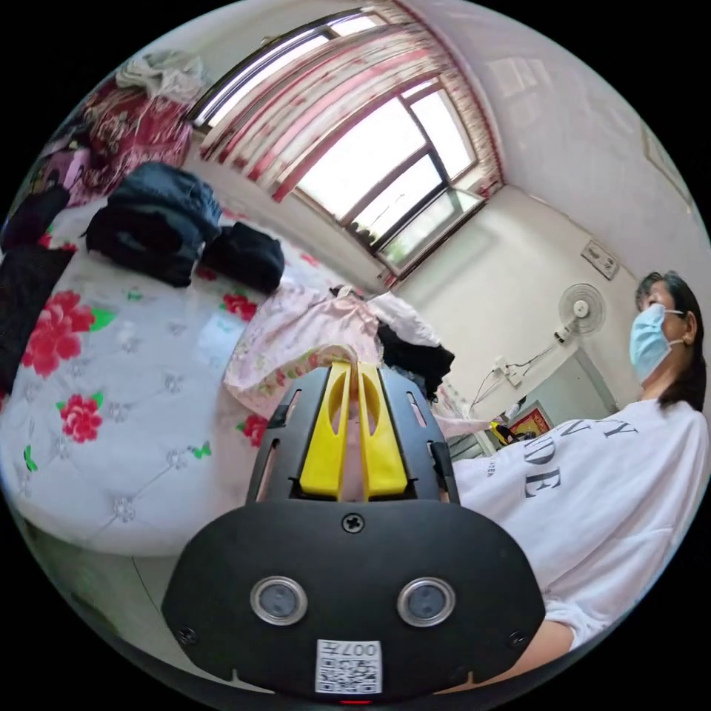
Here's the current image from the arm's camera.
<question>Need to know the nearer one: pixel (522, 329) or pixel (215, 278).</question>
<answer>Pixel (215, 278).</answer>
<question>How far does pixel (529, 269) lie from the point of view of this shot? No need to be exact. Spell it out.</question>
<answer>One hundred ninety-seven centimetres.</answer>
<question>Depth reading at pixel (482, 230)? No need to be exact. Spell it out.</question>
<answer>Two hundred thirty-five centimetres.</answer>
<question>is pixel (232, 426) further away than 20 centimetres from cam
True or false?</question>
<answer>True.</answer>
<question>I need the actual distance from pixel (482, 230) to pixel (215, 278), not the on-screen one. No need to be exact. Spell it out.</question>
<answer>Three hundred thirty-one centimetres.</answer>
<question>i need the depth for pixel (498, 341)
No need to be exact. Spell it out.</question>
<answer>Two hundred eighteen centimetres.</answer>
